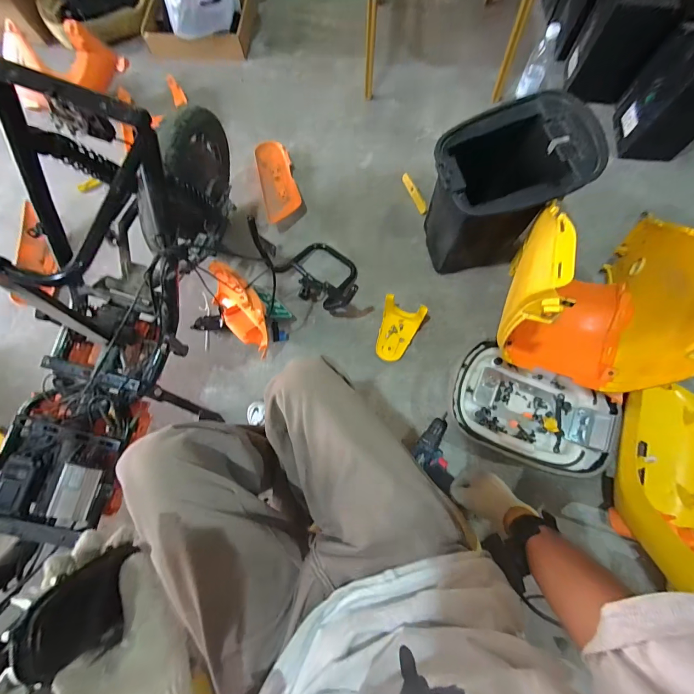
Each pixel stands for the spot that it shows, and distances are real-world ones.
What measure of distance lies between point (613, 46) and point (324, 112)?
0.900 metres

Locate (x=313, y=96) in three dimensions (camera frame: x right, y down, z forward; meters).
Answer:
(-0.119, -0.895, 1.203)

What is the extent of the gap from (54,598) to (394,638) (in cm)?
28.9

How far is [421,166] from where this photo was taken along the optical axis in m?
1.077

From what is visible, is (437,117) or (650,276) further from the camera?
(437,117)

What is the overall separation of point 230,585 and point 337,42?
5.446 ft

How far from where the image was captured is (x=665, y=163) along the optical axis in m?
1.076

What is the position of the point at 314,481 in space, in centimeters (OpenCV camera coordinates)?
(-4.7, 19.4, 48.3)

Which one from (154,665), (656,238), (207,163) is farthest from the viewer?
(207,163)

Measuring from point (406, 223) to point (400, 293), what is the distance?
9.36 inches

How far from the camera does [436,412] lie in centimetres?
88.3

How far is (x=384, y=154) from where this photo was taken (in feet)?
3.688

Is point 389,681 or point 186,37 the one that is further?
point 186,37

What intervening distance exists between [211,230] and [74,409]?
49.0 centimetres

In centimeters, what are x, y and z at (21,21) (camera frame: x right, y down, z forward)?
(-115.3, -115.1, 118.9)

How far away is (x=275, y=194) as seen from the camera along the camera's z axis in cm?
106.5

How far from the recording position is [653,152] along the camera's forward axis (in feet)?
3.401

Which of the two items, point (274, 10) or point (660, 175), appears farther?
point (274, 10)

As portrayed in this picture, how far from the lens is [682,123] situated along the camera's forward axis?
0.952m

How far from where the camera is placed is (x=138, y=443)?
0.432 meters

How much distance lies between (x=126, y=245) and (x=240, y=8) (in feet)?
3.464

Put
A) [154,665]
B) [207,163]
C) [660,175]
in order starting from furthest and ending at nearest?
1. [660,175]
2. [207,163]
3. [154,665]

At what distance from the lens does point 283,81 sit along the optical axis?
1.209m
